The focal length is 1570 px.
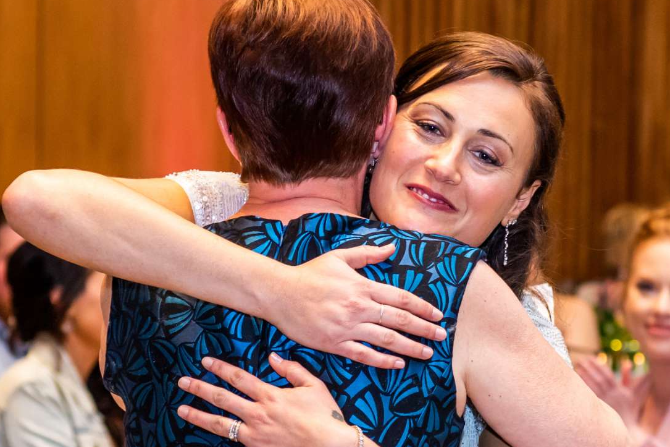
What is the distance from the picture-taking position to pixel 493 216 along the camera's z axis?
201 centimetres

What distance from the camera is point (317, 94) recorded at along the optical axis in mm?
1488

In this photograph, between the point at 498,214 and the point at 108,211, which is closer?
the point at 108,211

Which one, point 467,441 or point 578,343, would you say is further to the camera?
point 578,343

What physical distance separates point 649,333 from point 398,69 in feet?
6.74

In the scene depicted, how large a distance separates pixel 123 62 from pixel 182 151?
1.53 feet

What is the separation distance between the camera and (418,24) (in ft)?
23.7

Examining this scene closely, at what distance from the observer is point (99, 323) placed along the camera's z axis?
4.02 m

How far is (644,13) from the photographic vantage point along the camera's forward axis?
8.15 metres

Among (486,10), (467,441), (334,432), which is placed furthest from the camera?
(486,10)

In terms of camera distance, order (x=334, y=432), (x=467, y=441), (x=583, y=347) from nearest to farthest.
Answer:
1. (x=334, y=432)
2. (x=467, y=441)
3. (x=583, y=347)

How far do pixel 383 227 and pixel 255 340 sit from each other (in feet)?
0.57

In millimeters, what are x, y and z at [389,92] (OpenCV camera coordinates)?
(53, -127, 1544)

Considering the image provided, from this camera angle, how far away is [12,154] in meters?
6.04

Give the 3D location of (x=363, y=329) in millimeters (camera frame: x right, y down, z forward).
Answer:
(26, 99, 1460)

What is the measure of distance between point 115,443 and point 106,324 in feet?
8.25

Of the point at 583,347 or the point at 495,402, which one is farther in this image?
the point at 583,347

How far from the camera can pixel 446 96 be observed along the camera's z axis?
1998 mm

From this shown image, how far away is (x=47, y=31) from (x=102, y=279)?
232cm

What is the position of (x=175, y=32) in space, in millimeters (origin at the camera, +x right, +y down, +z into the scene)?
(-664, -793, 6568)

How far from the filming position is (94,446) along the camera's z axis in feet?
12.8

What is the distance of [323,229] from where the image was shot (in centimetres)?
155

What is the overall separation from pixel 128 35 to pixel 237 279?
5.00 meters
